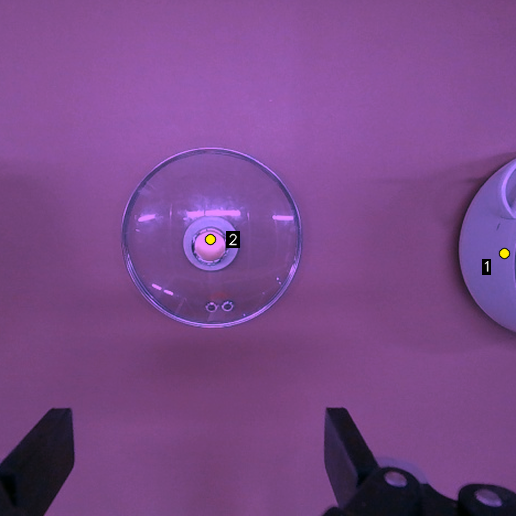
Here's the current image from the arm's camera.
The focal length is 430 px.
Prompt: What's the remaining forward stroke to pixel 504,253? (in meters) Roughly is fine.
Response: Approx. 0.30 metres

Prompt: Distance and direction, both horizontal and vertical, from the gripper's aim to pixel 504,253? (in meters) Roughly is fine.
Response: Right: 0.31 metres, up: 0.04 metres

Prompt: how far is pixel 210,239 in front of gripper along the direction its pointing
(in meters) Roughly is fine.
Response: Approx. 0.35 metres

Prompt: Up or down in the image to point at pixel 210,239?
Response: Up

